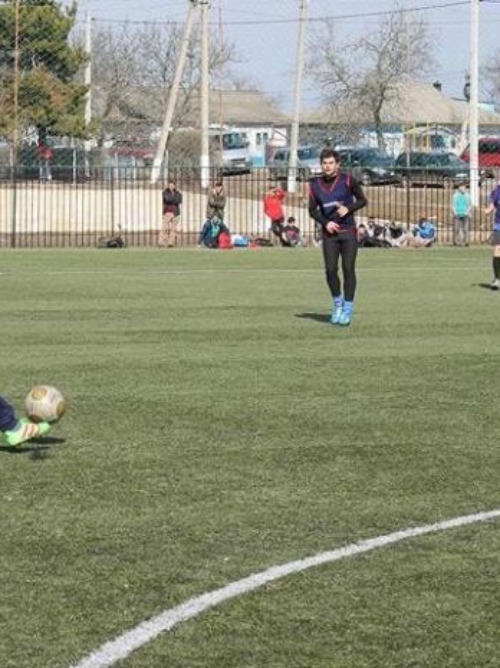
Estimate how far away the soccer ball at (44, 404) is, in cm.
962.5
